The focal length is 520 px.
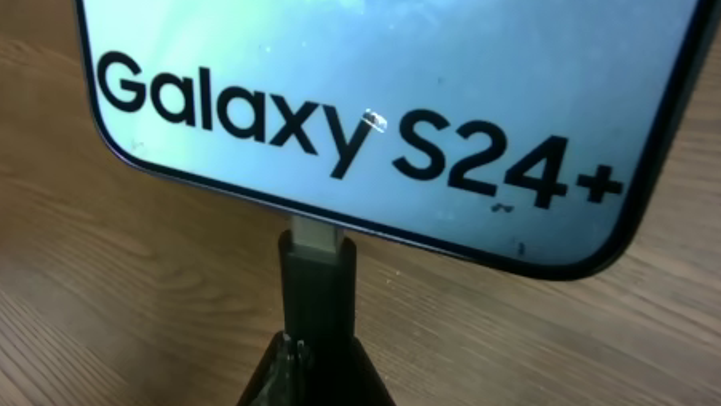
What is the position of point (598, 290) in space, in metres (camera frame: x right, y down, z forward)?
(0.164, 0.060, 0.370)

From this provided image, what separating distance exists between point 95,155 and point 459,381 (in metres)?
0.463

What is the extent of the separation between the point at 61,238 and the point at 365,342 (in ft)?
1.246

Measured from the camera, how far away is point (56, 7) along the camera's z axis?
67.3 cm

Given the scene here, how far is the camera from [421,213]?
0.063 meters

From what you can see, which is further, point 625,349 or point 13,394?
point 13,394

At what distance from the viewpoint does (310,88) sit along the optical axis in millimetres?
60

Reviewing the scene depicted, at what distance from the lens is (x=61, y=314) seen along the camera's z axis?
0.545m

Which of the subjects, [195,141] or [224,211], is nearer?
[195,141]

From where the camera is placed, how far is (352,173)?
0.207 feet

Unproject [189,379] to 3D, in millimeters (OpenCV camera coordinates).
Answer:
(-156, 160, 472)

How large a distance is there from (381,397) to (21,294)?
0.641 m

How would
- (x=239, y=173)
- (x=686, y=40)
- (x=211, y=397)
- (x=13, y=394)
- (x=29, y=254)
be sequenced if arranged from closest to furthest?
(x=686, y=40) < (x=239, y=173) < (x=211, y=397) < (x=13, y=394) < (x=29, y=254)

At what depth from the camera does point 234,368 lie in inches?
18.03

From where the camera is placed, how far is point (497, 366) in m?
0.383

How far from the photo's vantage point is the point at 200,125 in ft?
0.218

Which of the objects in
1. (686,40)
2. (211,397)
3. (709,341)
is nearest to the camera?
(686,40)

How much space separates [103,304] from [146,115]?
1.740 feet

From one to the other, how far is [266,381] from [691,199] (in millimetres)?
373

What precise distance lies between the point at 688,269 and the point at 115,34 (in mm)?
386

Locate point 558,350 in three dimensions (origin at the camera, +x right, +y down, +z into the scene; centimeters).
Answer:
(13.6, 10.2, 37.2)

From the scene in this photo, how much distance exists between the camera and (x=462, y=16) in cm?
5.2

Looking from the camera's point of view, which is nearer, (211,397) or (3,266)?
(211,397)
